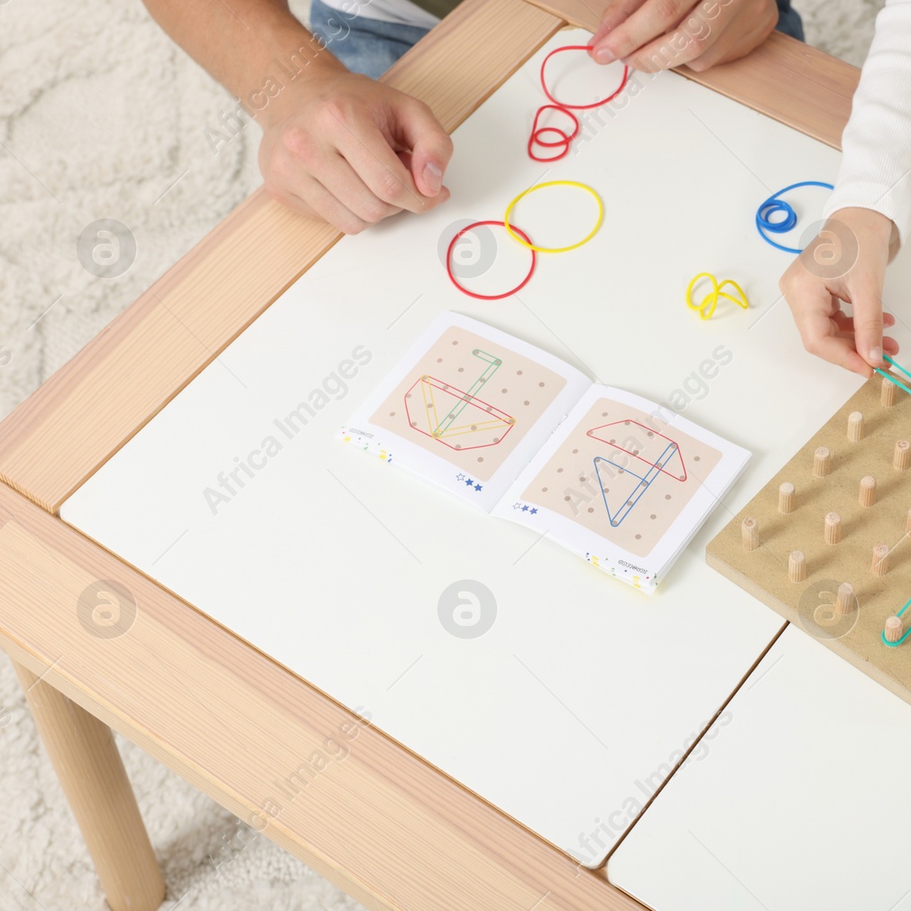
How much distance separates the camera from the geoboard?
[a] 647 millimetres
[b] 983 millimetres
b
From point column 170, row 709, how far is the open activity book at column 547, row 448?
[a] 255 millimetres
[b] 124 millimetres
[c] 527 millimetres
[d] 60 millimetres
a
How far does the open activity book lie from the point of view of this shot?
[a] 1031 millimetres
[b] 1978 millimetres
a
